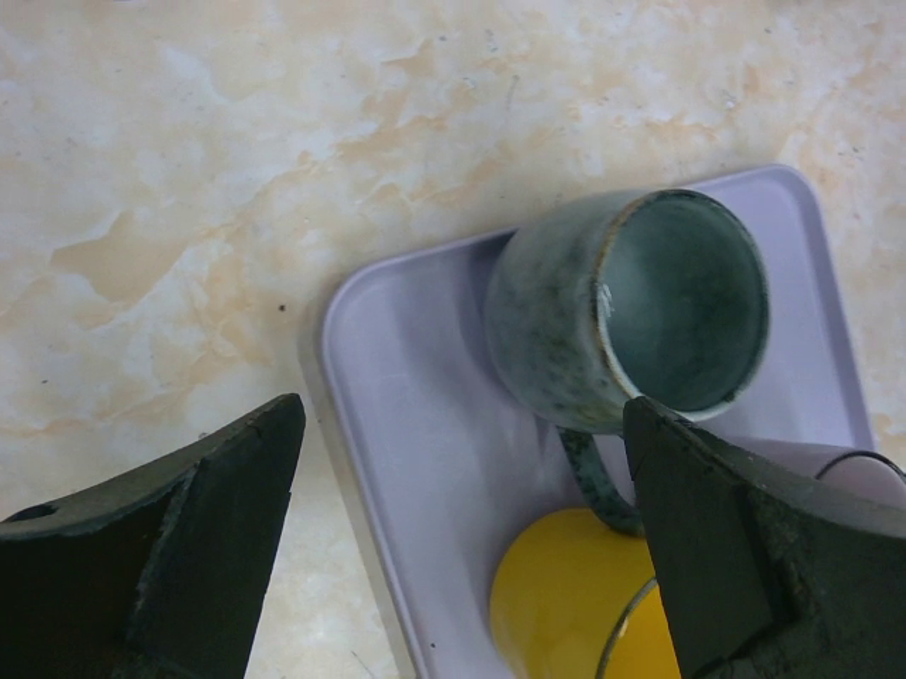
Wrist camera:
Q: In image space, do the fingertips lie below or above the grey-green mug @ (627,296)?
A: The fingertips appear below the grey-green mug @ (627,296) in the picture.
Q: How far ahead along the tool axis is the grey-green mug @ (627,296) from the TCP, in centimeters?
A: 9.9 centimetres or so.
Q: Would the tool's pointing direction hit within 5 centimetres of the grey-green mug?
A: Nope.
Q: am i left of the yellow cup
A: Yep.
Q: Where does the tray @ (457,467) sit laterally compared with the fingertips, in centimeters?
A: 0.2 centimetres to the left, approximately.
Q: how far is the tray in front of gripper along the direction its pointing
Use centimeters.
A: 3.3 centimetres forward.
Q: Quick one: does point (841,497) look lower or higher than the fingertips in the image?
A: In the image, point (841,497) appears lower than the fingertips.
